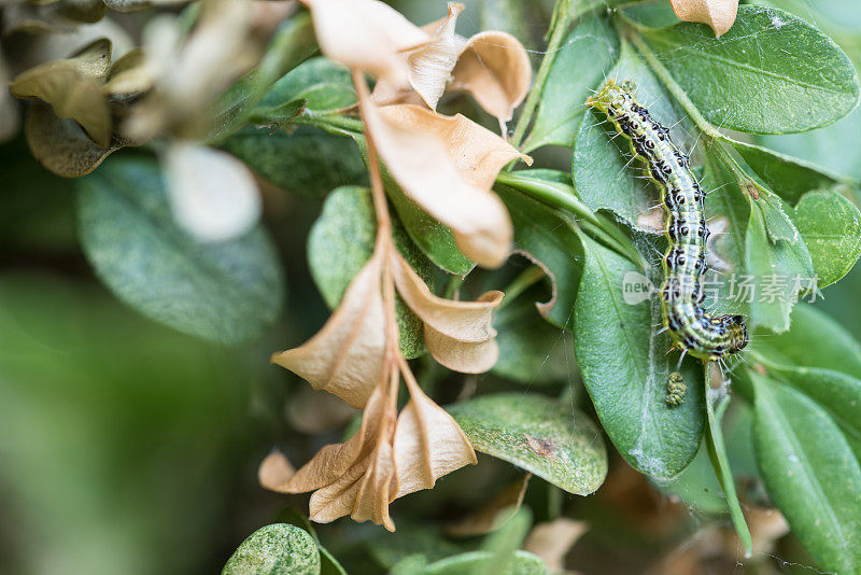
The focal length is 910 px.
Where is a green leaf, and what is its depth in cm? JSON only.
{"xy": [633, 370], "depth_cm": 8.6}
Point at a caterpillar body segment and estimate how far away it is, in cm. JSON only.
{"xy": [677, 228], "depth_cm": 9.0}
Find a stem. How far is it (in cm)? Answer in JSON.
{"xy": [381, 223], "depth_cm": 7.2}
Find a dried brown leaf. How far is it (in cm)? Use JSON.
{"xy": [449, 172], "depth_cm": 6.9}
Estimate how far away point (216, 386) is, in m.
0.105
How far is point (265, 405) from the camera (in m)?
0.115
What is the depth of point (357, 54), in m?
0.066
